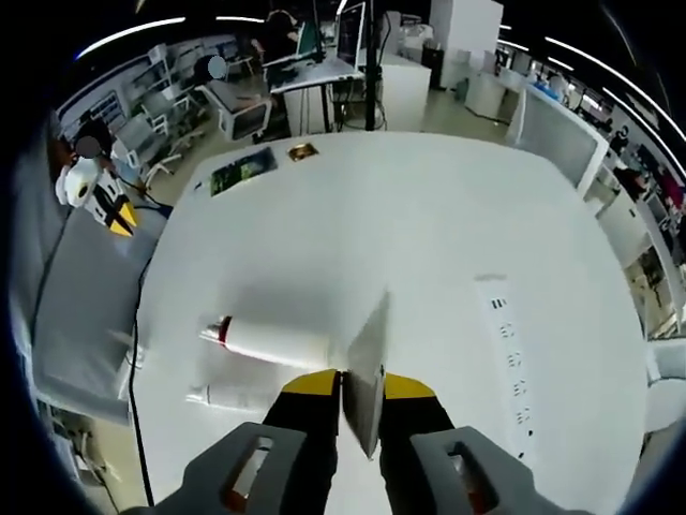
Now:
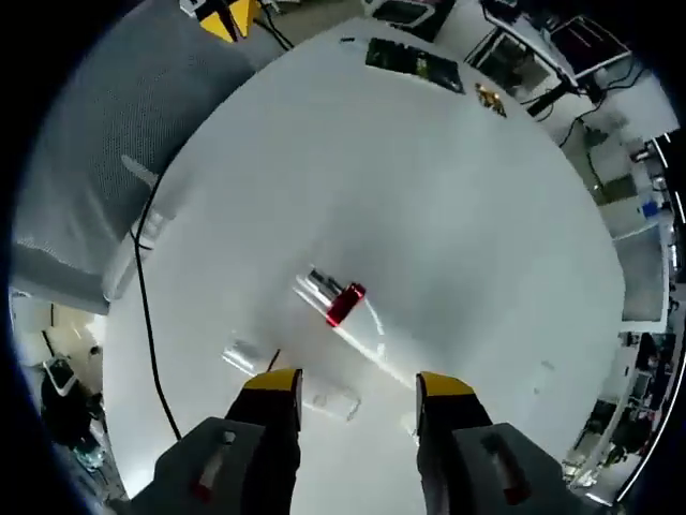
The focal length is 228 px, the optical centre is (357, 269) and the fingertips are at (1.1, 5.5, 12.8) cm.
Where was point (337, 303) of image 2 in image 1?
[220, 332]
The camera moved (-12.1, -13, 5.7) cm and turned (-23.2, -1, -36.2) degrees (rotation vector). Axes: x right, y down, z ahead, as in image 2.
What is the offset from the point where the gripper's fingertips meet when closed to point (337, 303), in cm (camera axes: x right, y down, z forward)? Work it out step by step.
Same point in image 1: (220, 332)
Lens distortion: noticeable, but triangulation still works here
Without the rotation = (220, 332) rotated by (23.2, 1, 36.2) degrees = (237, 149)
Shift in y = 149 - 303 = -154 px
Pixels from centre = 149 - 269 = -120 px
Depth = (focal length * move down - pixels from centre * move ahead) / shift = (228 * (-13) - (-120) * 5.7) / (-154) = (-2964 - (-684)) / (-154) = -2280 / (-154) = 14.8 cm
Right of the camera = (x - centre x) * depth / focal length = (337 - 357) * 14.8 / 228 = -1.3 cm
Down from the camera = (y - centre y) * depth / focal length = (303 - 269) * 14.8 / 228 = 2.2 cm
From the fingertips = (right, down, depth) - fingertips = (-1.3, 2.2, 14.8) - (1.1, 5.5, 12.8) = (-2.4, -3.3, 2.0) cm
Is that point where the fingertips would close? no
